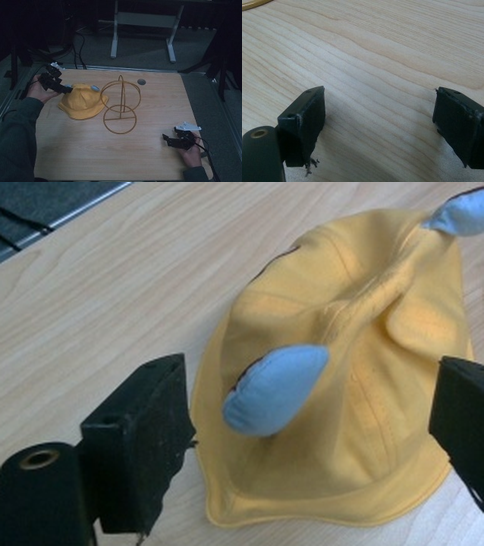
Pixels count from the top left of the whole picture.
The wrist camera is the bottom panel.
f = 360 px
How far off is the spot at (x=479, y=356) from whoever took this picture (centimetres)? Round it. 25
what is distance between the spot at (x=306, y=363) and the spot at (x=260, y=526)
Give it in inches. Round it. 6
